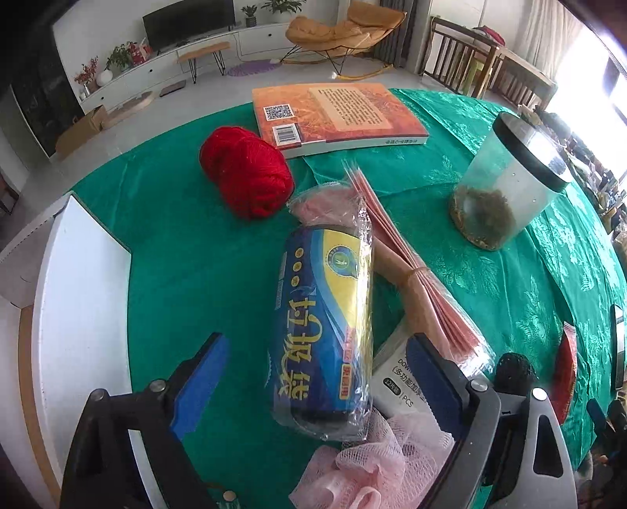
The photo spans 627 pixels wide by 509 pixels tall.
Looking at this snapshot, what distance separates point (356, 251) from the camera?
0.133 metres

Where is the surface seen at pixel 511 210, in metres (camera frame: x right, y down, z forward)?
(0.165, -0.050, 0.152)

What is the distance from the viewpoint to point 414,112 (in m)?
0.303

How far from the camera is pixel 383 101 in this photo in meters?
0.265

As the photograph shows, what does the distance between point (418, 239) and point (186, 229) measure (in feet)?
0.705

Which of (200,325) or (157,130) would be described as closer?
(200,325)

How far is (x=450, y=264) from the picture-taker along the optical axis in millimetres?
193

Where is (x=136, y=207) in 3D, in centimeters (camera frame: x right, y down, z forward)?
(-20.8, -7.1, 21.5)

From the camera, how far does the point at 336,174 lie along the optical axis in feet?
0.755

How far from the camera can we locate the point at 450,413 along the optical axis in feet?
0.207

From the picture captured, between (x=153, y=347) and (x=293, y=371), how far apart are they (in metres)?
0.134

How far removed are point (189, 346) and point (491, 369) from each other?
0.815 feet

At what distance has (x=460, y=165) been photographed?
0.253 m

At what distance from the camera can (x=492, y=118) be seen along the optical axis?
343 millimetres

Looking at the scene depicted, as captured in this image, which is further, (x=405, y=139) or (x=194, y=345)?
(x=405, y=139)

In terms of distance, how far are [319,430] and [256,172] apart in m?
0.172

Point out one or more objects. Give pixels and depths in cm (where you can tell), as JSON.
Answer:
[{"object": "worktop", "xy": [188, 250], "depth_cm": 19.3}, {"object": "black lid", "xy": [526, 155]}, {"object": "pink mesh sponge", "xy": [376, 461]}, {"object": "orange book", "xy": [336, 116], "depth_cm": 24.3}, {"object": "white box", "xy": [82, 274]}, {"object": "red yarn ball", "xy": [246, 172], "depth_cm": 16.7}]

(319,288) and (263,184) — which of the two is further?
(263,184)
